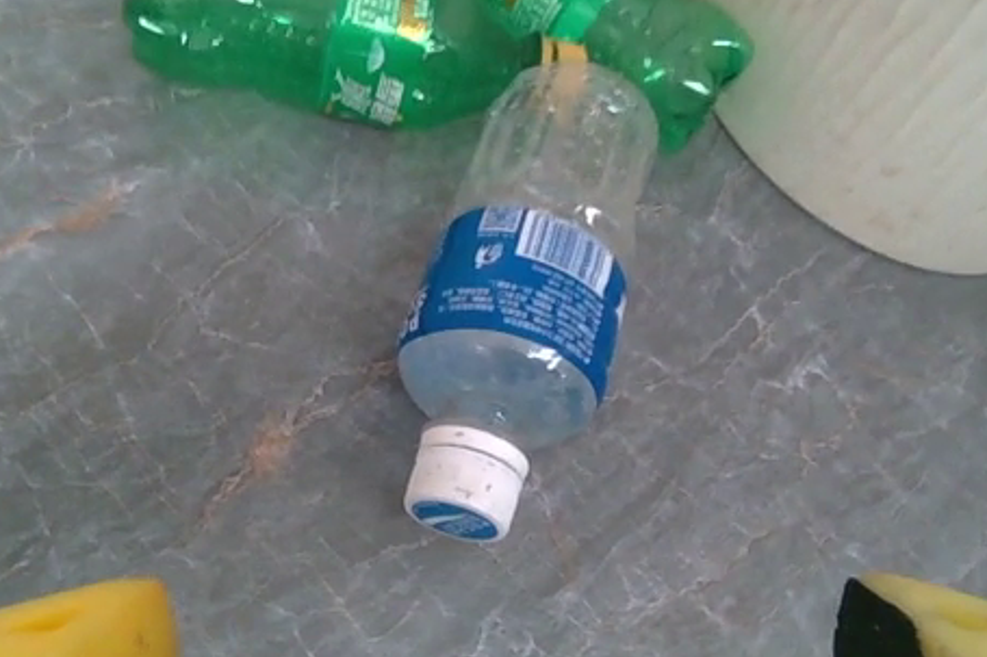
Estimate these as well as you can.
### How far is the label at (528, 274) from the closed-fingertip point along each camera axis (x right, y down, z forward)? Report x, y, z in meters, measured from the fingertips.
(0.011, -0.044, 0.146)

